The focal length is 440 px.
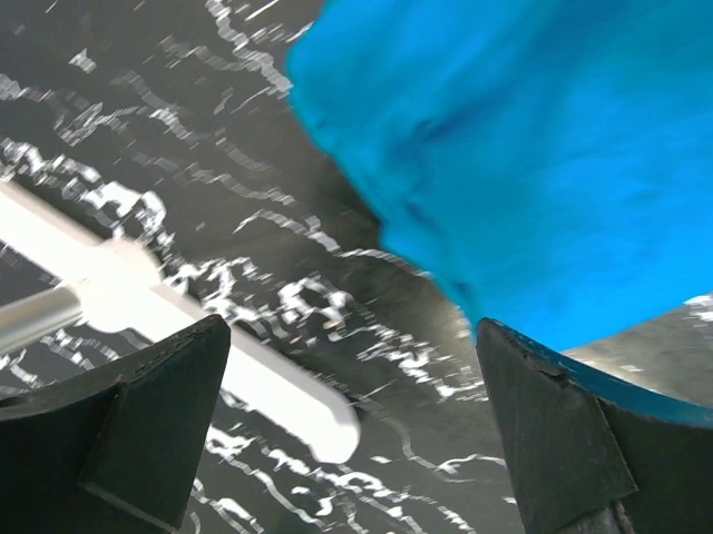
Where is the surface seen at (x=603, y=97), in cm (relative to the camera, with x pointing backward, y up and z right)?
(-15.6, 6.3, 8.9)

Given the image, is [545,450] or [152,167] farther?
[152,167]

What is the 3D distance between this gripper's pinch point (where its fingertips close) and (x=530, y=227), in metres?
0.08

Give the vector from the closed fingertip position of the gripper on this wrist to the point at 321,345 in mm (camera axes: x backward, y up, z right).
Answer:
(-117, -26, -21)

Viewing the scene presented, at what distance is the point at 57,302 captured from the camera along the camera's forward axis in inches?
9.58

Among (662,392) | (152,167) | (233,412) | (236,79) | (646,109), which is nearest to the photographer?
(646,109)

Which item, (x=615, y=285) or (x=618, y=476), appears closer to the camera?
(x=618, y=476)

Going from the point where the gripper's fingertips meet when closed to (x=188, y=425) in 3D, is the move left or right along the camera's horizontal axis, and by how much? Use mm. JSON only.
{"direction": "left", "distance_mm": 43}

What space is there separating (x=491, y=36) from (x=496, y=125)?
3.4cm

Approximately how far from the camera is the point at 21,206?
0.962 ft

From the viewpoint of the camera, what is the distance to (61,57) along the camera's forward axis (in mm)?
270

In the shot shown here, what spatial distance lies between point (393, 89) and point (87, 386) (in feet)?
0.49

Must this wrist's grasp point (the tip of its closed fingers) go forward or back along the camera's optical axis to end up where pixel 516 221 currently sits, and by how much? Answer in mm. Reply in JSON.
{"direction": "forward", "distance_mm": 21}

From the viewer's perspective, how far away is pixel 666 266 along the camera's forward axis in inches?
6.23

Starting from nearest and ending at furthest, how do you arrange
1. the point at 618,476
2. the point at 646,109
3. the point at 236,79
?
the point at 618,476, the point at 646,109, the point at 236,79

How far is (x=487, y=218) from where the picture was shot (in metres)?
0.17

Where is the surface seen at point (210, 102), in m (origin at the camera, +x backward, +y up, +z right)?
(-0.248, 0.097, -0.085)

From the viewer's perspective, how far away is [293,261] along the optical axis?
258mm

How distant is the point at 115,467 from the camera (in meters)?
0.08

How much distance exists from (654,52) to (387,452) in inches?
9.51

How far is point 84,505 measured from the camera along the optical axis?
0.07 m

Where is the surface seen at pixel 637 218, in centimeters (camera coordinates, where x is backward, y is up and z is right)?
(-15.7, 1.9, 10.2)

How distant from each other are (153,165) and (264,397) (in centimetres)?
16.0

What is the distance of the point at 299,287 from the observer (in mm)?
261

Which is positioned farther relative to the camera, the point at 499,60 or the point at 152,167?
the point at 152,167

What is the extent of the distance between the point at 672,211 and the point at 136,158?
284 mm

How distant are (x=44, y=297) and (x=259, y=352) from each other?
123mm
